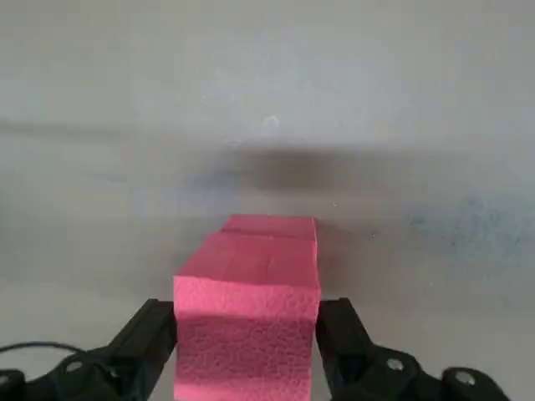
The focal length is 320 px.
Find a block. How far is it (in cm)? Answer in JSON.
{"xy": [247, 296], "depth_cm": 12.3}
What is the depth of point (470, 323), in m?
0.250
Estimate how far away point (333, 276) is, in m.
0.250
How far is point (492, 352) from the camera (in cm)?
25.3
